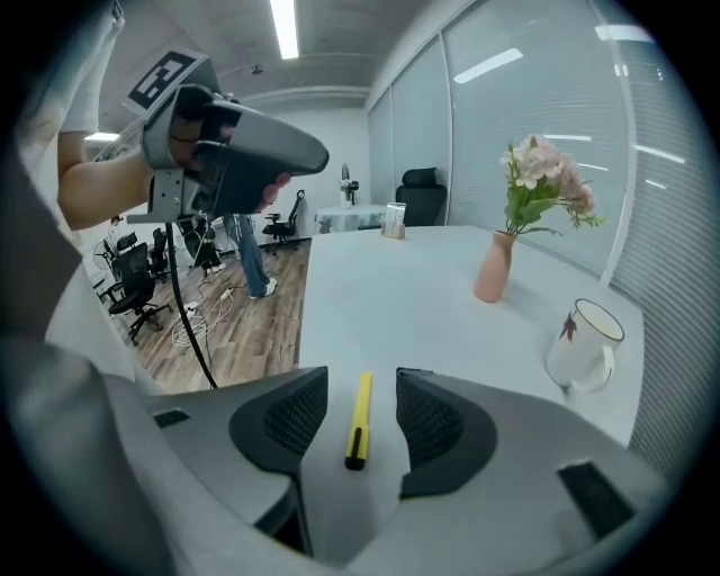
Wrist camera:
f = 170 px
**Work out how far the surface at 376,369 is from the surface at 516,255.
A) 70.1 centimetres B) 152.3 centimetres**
A

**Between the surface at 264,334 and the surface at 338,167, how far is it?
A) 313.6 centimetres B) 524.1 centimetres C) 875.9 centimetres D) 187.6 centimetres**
A

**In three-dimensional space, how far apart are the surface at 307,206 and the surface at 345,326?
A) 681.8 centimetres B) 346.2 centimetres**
B

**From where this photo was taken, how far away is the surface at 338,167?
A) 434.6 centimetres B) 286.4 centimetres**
B

